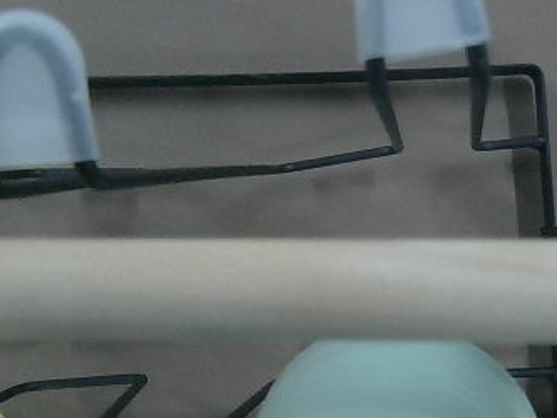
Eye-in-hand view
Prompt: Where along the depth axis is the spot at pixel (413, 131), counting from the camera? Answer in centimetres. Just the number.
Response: 27.5

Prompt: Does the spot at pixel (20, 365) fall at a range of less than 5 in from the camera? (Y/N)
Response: N

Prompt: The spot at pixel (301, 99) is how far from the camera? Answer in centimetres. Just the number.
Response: 28.3

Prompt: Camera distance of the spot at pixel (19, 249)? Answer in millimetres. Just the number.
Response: 109

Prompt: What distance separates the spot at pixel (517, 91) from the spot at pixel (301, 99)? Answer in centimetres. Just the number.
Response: 7.7

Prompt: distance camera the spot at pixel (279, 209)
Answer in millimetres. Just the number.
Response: 281

